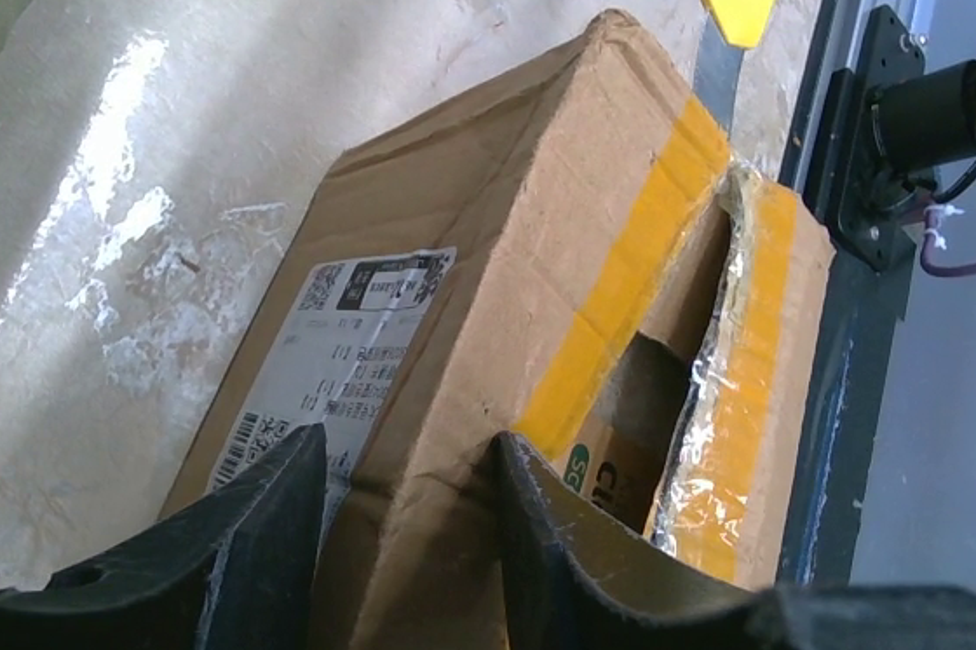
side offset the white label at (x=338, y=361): left by 2 centimeters
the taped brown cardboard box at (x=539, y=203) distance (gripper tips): 6 centimeters
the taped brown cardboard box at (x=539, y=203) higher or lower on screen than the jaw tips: higher
